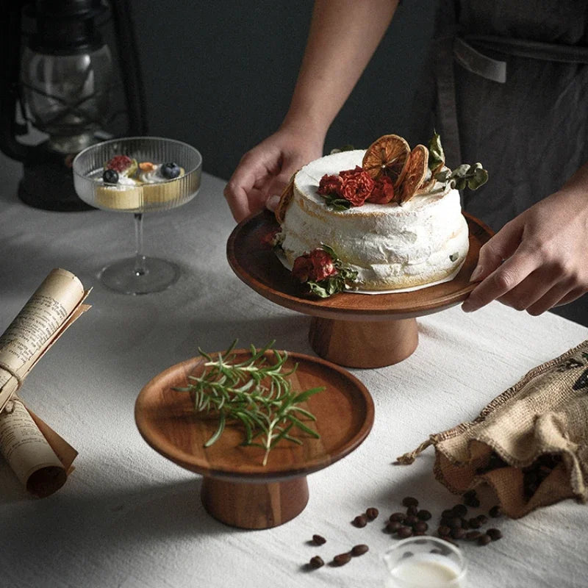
Input: Looking at the white cake at 377,231, how wide is it?
Output: 0.6 ft.
Input: Could a parallel gripper set to 0.7 ft close around the champagne coupe glass at 137,203? Answer yes or no.
Output: Yes.
Input: Please, the length of the champagne coupe glass at 137,203?
Output: 0.6 ft.
Input: Straight-line distance, the white cake at 377,231 to the wooden cake stand at 348,312?
Output: 0.3 ft.
